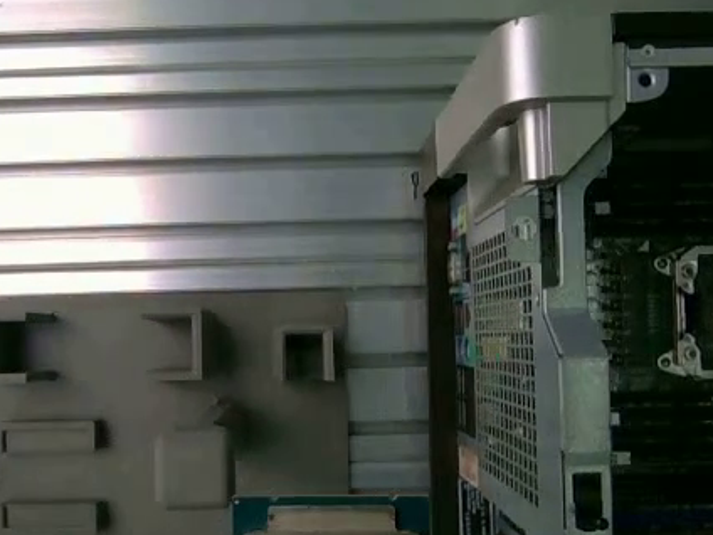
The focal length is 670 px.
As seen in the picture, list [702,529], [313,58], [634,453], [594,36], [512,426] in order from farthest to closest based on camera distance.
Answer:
[313,58]
[634,453]
[702,529]
[512,426]
[594,36]

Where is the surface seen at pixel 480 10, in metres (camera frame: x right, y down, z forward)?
(0.073, -0.154, 0.423)

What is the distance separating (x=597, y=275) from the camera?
0.390 metres

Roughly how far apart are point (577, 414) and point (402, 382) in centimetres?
17.4

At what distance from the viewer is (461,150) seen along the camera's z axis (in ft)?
1.010

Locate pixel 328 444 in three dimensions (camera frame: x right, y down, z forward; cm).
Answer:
(-1.6, 10.3, 38.3)

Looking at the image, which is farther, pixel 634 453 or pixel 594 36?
pixel 634 453

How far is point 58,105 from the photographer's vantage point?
1.295 feet

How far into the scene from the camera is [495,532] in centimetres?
36.6

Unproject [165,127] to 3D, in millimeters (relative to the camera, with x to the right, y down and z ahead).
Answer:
(-115, -84, 399)

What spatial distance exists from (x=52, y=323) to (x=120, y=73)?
156 millimetres

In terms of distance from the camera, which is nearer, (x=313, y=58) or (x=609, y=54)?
(x=609, y=54)

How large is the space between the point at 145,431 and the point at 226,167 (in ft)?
0.536

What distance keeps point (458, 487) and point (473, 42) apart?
0.263 meters

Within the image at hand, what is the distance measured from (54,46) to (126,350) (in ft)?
0.624

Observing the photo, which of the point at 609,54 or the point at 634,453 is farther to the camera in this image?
the point at 634,453

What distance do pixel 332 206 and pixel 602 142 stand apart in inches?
7.11

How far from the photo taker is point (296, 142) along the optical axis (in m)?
0.405

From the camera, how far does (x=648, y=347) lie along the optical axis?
389 mm

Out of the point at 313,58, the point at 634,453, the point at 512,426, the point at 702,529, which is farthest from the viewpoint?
the point at 313,58

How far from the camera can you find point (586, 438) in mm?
230

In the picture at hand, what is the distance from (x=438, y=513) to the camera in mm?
374

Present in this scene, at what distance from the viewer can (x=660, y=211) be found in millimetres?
396
